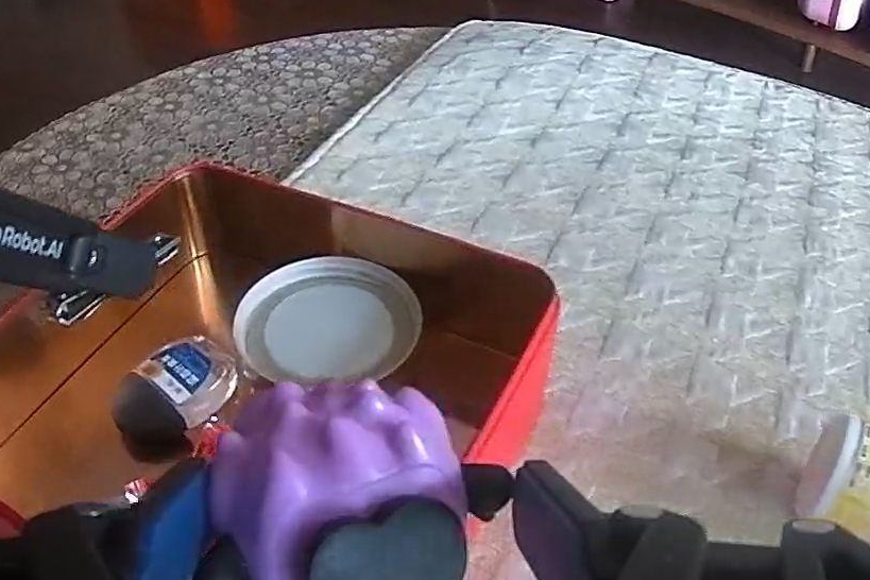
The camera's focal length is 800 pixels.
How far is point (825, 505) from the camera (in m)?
0.243
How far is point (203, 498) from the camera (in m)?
0.127
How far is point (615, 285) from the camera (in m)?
0.373
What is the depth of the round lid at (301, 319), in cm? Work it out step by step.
Real span ~ 7.7 cm
Edges: (234, 321), (422, 317)
Span in the image = sqrt((422 - 234)**2 + (321 - 317)**2) = 188 px
Distance from the camera = focal length * real span / span in the image = 800 * 7.7 / 188 = 32.8 cm
